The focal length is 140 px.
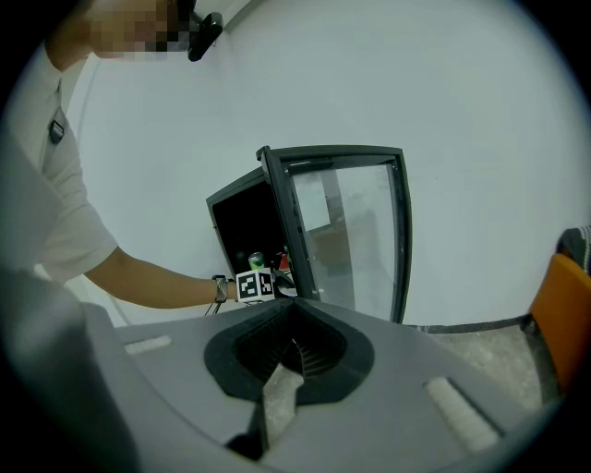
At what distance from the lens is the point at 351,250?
341 millimetres

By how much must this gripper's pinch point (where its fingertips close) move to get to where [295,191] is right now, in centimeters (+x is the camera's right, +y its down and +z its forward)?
(0.4, -12.5, 13.3)

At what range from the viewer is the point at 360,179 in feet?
1.012

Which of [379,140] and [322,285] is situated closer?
[322,285]

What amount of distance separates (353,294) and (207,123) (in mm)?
1158

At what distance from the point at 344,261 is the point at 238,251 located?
0.410 meters

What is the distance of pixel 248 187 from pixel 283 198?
163 mm

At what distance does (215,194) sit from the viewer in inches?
16.76

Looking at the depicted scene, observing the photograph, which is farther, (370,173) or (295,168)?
(370,173)

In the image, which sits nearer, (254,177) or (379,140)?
(254,177)

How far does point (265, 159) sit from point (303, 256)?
173 millimetres

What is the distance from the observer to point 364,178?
1.023 feet

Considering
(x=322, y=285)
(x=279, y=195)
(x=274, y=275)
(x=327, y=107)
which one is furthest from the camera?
(x=327, y=107)

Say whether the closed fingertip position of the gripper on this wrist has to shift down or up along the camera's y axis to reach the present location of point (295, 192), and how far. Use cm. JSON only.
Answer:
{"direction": "up", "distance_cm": 12.5}

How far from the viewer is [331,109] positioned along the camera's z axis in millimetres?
501

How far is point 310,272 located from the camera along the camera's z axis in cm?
25.7

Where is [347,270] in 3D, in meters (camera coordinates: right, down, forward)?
(0.133, 0.097, 0.345)

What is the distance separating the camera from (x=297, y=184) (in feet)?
0.805

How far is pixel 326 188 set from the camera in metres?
0.279

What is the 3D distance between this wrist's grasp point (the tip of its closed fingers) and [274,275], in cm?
32.0

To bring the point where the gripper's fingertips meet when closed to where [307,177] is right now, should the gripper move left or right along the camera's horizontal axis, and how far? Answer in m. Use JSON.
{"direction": "right", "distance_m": 0.029}

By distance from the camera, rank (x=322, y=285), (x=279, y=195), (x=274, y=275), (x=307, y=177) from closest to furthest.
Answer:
1. (x=279, y=195)
2. (x=307, y=177)
3. (x=322, y=285)
4. (x=274, y=275)

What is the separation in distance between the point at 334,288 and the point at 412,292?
0.601 meters

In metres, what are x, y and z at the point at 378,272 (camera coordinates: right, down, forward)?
(0.257, 0.124, 0.396)

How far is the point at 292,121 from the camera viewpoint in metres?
0.610

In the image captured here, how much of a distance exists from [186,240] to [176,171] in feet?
1.200

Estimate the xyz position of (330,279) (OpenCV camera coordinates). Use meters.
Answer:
(0.080, 0.111, 0.318)
